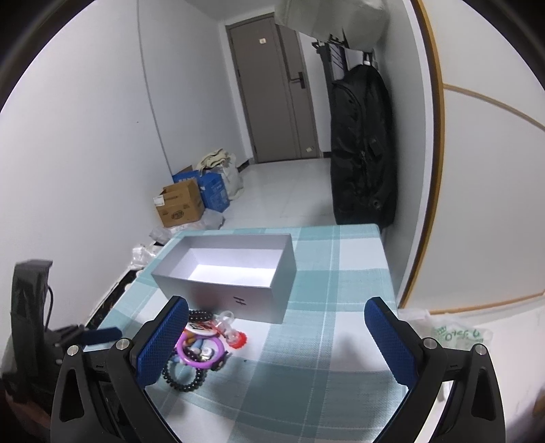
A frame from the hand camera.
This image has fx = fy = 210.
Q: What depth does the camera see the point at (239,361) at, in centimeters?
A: Around 19.5 cm
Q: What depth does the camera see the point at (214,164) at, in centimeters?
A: Around 145.6 cm
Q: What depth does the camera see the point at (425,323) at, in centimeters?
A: Around 42.7 cm
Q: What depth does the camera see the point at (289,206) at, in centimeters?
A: Around 145.1 cm
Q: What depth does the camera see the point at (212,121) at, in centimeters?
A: Around 177.4 cm
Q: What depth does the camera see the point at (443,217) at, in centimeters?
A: Around 30.3 cm
